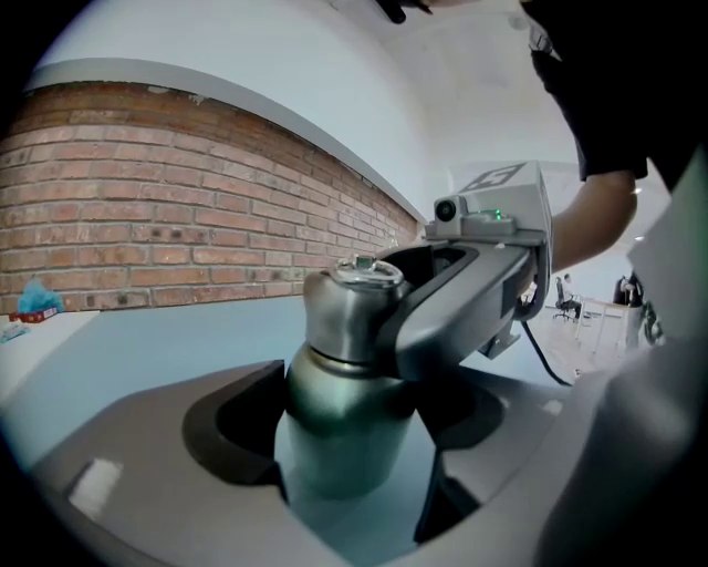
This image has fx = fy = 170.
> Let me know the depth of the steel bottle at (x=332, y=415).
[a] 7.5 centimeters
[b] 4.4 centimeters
a
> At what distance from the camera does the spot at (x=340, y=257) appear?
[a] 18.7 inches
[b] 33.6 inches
b
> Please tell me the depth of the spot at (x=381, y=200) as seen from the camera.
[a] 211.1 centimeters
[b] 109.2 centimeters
b
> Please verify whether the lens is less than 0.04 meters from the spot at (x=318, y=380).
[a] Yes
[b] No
b
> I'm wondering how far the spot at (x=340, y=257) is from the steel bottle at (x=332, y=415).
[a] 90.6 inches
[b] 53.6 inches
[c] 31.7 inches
c
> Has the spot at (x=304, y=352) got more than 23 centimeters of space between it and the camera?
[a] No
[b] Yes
a
